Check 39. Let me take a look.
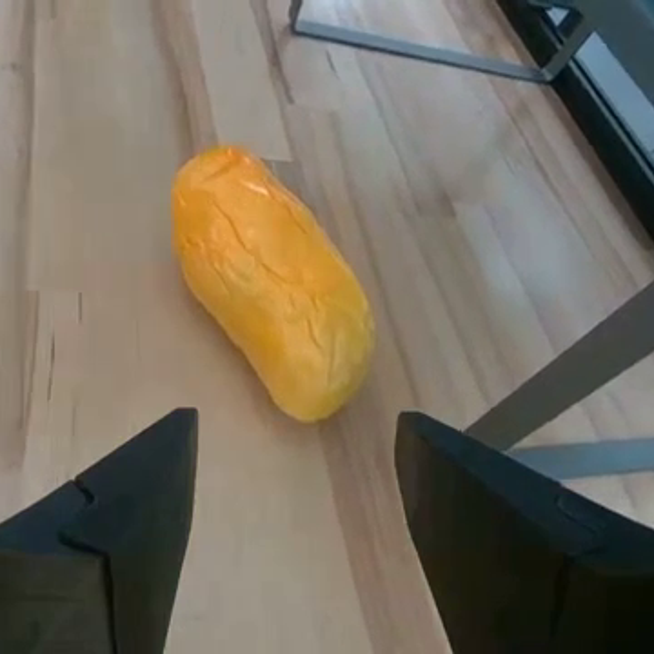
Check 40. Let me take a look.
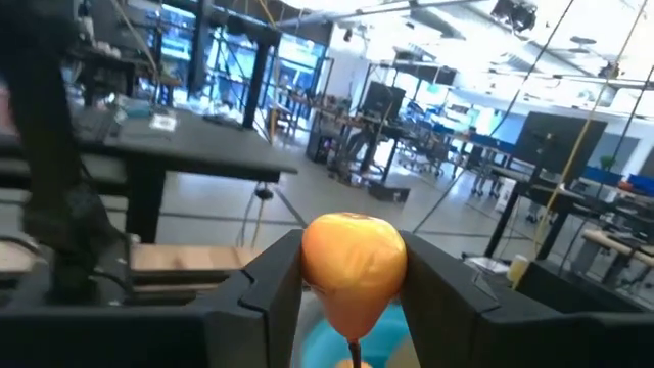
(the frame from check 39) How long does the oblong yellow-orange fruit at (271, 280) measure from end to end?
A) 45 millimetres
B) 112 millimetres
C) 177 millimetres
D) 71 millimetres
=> B)
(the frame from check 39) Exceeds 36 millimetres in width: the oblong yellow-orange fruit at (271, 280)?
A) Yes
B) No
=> A)
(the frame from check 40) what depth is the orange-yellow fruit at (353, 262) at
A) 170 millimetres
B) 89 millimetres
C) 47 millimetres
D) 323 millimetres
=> B)
